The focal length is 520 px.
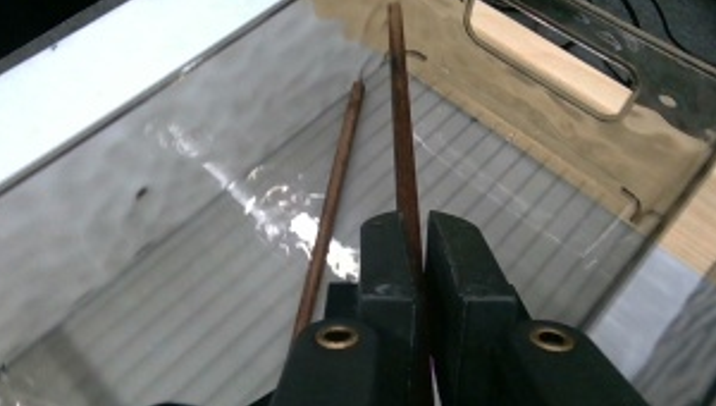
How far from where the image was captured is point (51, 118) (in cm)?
26.7

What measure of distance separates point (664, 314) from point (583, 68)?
0.133 m

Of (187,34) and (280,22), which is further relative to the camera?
(187,34)

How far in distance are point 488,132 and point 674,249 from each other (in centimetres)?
9.8

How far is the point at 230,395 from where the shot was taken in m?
0.195

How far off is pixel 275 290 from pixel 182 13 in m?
0.184

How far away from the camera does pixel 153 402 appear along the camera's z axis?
0.639ft

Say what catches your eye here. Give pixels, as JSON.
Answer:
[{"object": "thin brown stick", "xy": [402, 118]}]

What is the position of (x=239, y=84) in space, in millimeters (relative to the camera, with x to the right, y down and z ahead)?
(-47, -47, 208)

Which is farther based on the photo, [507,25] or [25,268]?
[507,25]

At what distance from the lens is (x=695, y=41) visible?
1.246 meters

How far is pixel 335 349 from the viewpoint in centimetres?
6.7

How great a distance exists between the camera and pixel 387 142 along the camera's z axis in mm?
255

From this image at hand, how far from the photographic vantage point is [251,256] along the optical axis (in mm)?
224

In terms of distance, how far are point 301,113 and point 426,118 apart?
0.204ft

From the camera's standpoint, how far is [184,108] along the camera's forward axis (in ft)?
0.633

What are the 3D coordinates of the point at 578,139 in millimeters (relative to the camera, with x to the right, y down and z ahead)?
(102, -29, 239)

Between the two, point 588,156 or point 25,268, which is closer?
point 25,268
